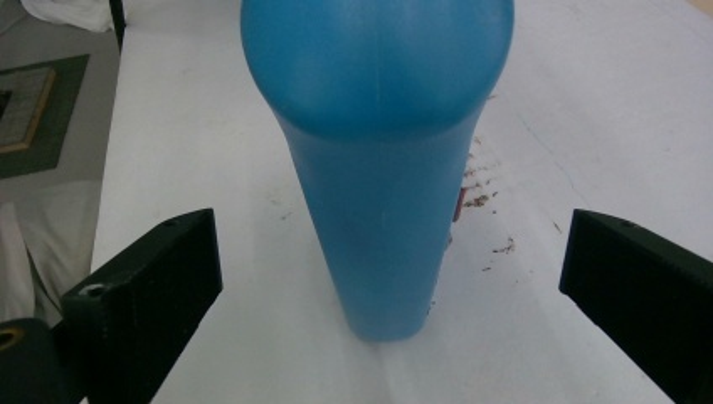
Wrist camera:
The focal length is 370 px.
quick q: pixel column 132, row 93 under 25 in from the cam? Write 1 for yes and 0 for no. 1
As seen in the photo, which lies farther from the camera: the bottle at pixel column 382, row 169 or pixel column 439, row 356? Probably pixel column 439, row 356.
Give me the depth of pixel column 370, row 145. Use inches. Depth: 2.4 in.
